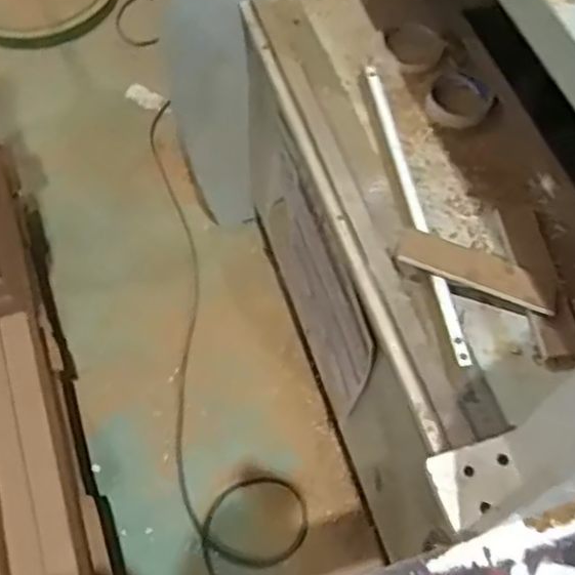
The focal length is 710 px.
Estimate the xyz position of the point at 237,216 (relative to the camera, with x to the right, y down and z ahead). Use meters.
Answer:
(-0.102, -0.144, 1.446)

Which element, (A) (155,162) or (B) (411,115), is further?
(A) (155,162)

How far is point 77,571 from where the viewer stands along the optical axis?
918mm

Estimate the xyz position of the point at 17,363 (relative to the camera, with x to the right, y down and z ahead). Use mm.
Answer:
(-408, 115, 1063)

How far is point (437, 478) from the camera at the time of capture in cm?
64.4

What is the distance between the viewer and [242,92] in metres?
1.147

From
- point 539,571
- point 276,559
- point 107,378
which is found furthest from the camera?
point 107,378

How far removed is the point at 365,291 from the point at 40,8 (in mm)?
1369

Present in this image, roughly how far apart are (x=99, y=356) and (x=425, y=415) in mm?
774

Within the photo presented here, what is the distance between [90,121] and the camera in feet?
5.101

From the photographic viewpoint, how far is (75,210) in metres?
1.462

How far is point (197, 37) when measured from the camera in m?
1.028

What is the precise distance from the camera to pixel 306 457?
1221 millimetres

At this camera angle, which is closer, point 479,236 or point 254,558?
point 479,236

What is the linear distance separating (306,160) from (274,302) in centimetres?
52.0

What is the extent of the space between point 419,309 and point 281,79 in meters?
0.363

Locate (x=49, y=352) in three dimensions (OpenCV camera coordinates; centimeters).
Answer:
(-38.7, 10.5, 114.5)

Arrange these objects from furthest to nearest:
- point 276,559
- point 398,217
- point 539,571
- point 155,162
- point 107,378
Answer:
point 155,162, point 107,378, point 276,559, point 398,217, point 539,571

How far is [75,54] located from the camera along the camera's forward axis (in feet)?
5.420

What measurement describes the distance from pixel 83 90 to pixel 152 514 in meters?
0.949

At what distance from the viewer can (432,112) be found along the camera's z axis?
3.024 ft

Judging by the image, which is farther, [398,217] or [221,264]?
[221,264]

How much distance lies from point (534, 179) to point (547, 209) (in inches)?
1.75
